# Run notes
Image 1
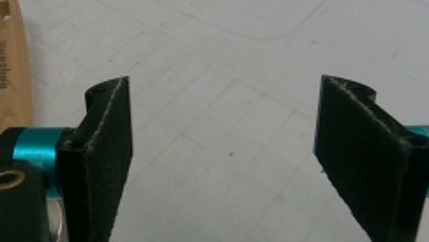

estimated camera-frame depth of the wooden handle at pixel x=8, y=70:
20.9 centimeters
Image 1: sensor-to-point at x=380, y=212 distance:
7.6 centimeters
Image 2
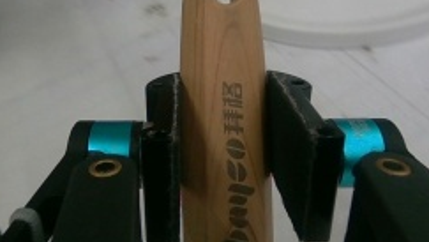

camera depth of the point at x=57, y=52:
28.4 centimeters
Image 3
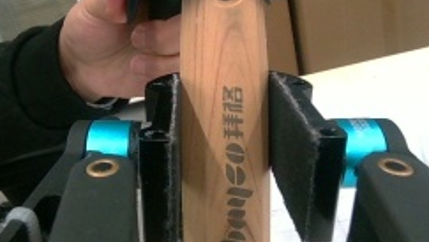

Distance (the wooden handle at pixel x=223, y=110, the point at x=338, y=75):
48.4 centimeters
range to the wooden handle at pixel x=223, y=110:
9.3 centimeters
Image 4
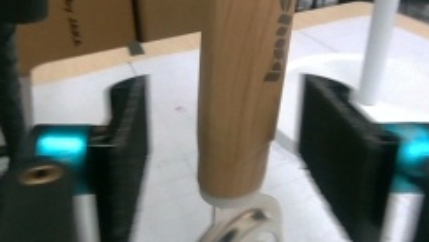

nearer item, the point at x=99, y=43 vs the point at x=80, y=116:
the point at x=80, y=116
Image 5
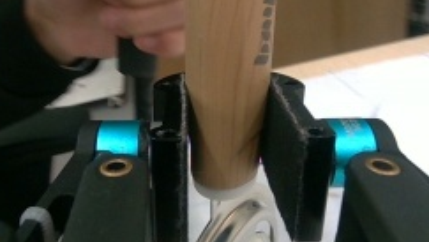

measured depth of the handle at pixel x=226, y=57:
9.0 centimeters
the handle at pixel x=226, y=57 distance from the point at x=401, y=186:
4.4 centimeters
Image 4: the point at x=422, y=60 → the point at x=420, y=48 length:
3.8 centimeters
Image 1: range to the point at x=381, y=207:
7.5 centimeters
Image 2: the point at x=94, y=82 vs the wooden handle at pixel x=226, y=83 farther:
the point at x=94, y=82
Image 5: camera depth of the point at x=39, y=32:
25.7 centimeters
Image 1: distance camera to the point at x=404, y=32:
24.3 centimeters
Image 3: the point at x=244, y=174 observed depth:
9.6 centimeters
